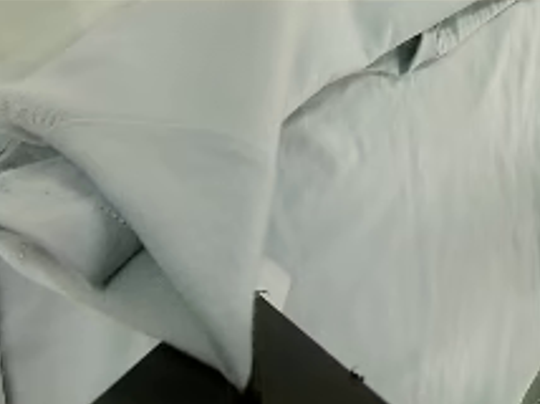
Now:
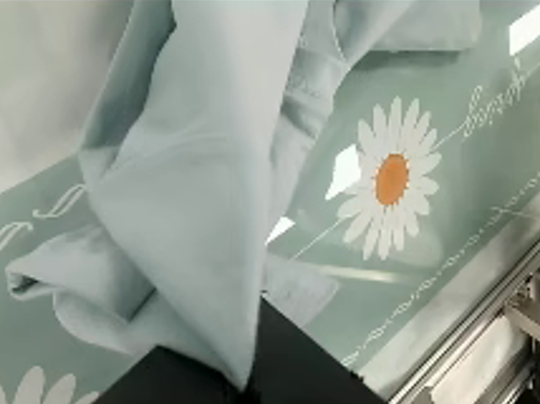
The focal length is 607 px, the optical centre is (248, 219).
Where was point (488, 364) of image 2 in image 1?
out of view
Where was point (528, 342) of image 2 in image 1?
out of view
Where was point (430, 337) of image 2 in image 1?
out of view
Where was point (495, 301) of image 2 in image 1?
out of view
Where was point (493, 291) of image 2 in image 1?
out of view
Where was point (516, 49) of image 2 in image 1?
out of view
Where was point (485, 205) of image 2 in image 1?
out of view
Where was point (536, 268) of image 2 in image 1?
out of view
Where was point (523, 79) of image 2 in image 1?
out of view
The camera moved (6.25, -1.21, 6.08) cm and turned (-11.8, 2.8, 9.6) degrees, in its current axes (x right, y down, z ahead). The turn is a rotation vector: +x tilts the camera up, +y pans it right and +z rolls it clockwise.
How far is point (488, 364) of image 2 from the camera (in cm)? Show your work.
Match in image 1: out of view, so can't triangulate
Estimated depth ≈ 61.3 cm
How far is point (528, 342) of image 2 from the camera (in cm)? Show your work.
Match in image 1: out of view, so can't triangulate
Estimated depth ≈ 66.6 cm
